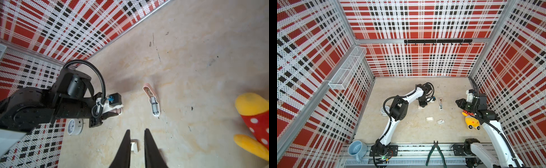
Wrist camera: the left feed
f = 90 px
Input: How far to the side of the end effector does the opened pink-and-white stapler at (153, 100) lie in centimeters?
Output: right: 6.0
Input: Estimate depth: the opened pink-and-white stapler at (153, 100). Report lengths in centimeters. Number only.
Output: 31.9
